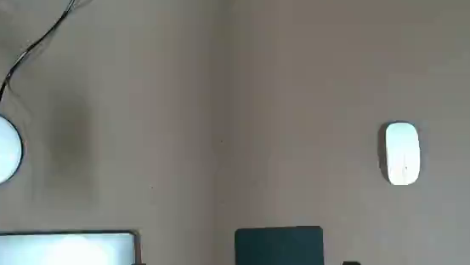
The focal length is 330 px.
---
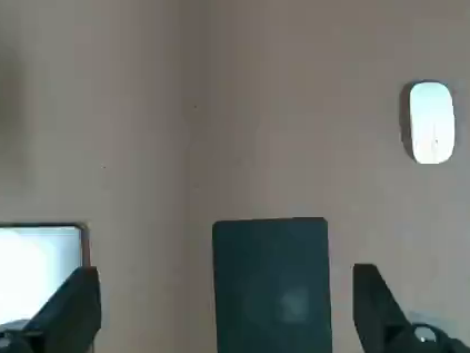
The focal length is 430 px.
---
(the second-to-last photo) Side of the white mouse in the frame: right.
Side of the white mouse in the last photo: right.
